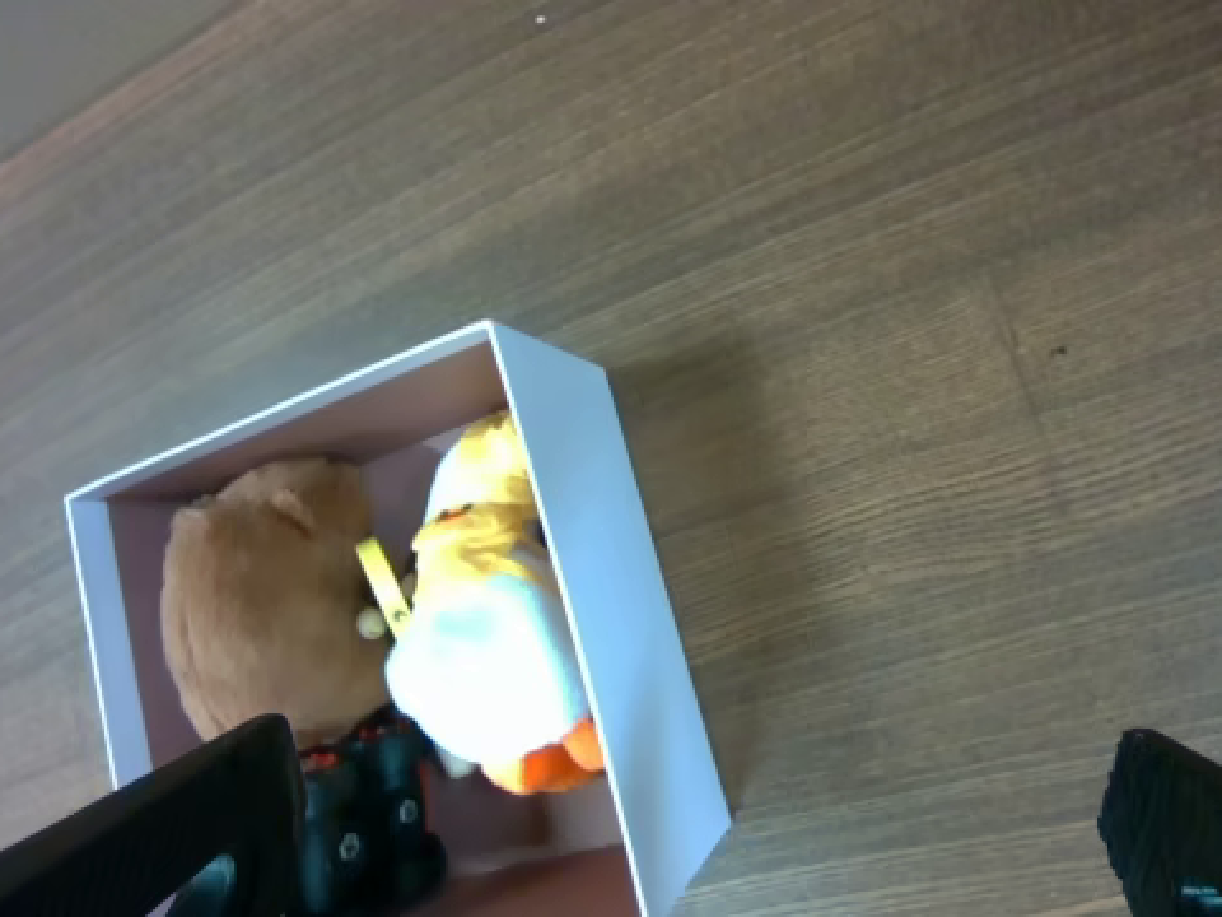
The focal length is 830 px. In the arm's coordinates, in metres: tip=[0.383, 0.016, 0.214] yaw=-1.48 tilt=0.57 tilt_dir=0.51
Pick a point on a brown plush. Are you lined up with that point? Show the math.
Brown plush: pixel (263, 594)
Going straight down, the gripper lands at: (871, 599)
Error right in the picture ≈ -0.201 m
Error up in the picture ≈ 0.002 m
Picture right, in the arm's axes = (cos(yaw), sin(yaw)) = (cos(-1.48), sin(-1.48)) = (0.091, -0.996)
Picture up, in the arm's axes = (-sin(yaw), cos(yaw)) = (0.996, 0.091)
Move = error right · picture right + error up · picture up = -0.201 · (0.091, -0.996) + 0.002 · (0.996, 0.091) = (-0.016, 0.200) m
Target = tip + move = (0.383, 0.016) + (-0.016, 0.200) = (0.367, 0.216) m
Length of the move = √((-0.016)² + 0.200²) = 0.201 m
Lined up (within 0.02 m)? 0.201 ≥ 0.02, so no
